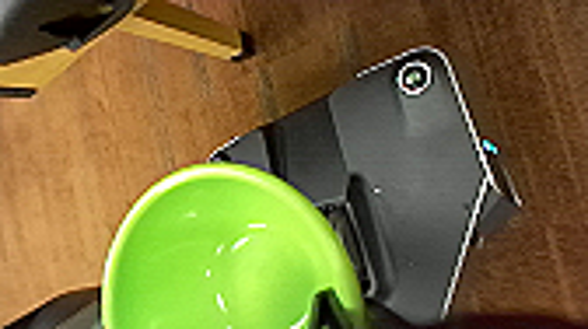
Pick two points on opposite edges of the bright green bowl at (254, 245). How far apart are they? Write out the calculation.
True size: about 10.5 cm
Edges: (113, 245), (341, 245)
Size in pixels = 341 - 113 = 228 px
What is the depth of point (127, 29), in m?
0.77
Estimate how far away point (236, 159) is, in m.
0.80
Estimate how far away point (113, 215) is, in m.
1.74
